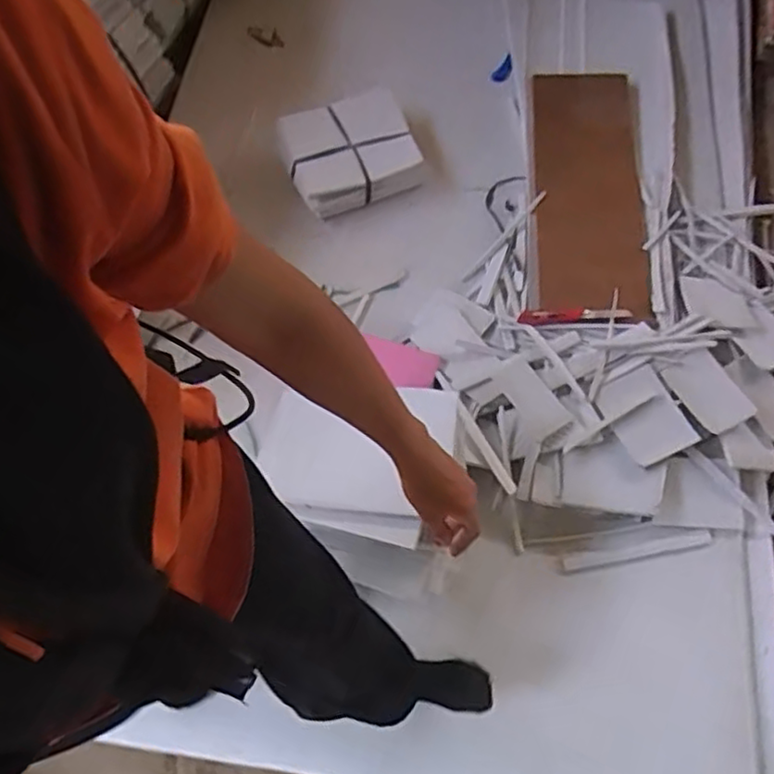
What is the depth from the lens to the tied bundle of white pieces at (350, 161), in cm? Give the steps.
Edge pixels: (288, 173), (410, 132)
True size across the view ≈ 29.2 cm
Size in pixels = √((410 − 288)² + (173 − 132)²) = 129 px
Focal length ≈ 660 px
Depth = focal length × true size ÷ size in pixels = 660 × 29.2 ÷ 129 = 149.4 cm
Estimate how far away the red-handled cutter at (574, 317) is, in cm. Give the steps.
Edge pixels: (517, 319), (632, 315)
True size across the view ≈ 22.4 cm
Size in pixels = √((632 − 517)² + (319 − 315)²) = 115 px
Depth = focal length × true size ÷ size in pixels = 660 × 22.4 ÷ 115 = 128.6 cm
